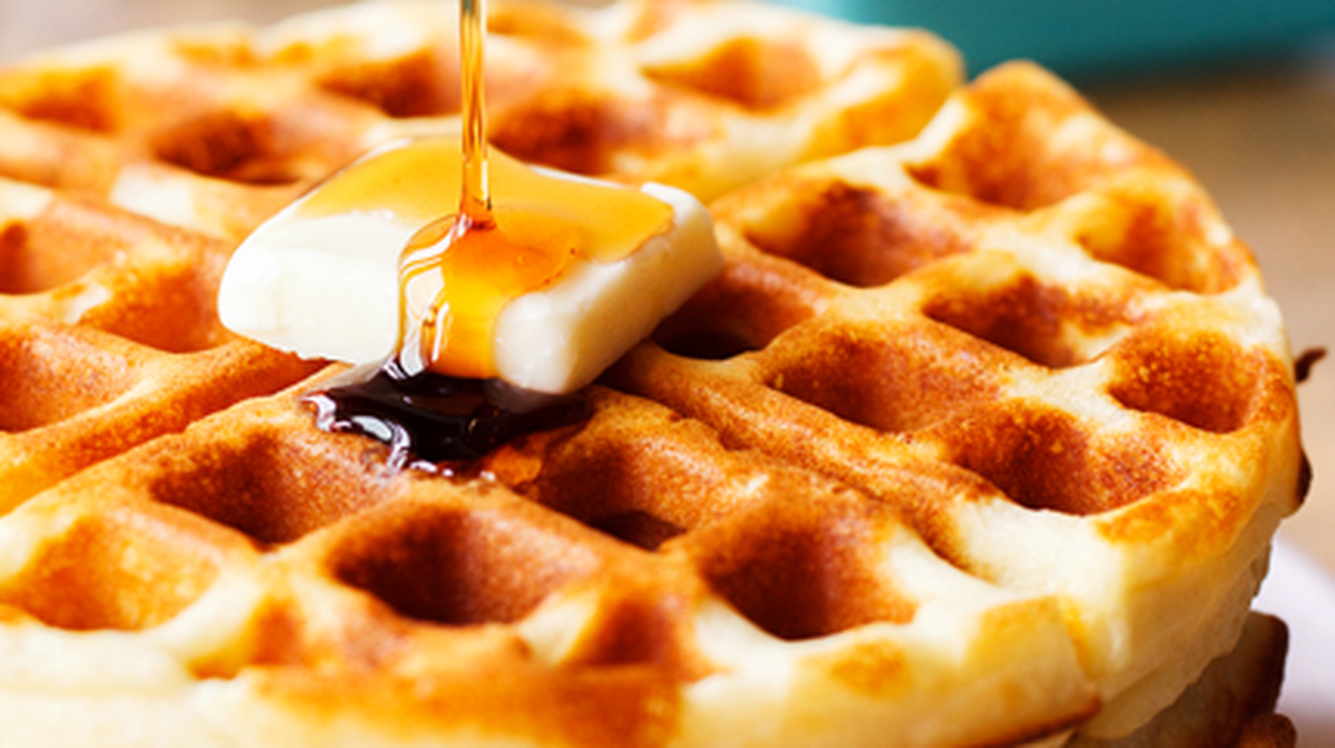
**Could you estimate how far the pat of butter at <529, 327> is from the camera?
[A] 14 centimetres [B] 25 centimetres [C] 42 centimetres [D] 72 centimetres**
C

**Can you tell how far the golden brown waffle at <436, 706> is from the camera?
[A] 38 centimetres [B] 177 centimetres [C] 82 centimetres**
A

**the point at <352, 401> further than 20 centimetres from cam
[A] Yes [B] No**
A

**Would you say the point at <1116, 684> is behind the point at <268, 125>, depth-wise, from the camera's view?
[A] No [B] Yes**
A

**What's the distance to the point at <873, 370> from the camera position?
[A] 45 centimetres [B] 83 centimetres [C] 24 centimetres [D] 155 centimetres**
A

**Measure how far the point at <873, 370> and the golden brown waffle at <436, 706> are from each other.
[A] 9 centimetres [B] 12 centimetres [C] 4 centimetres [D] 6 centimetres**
A

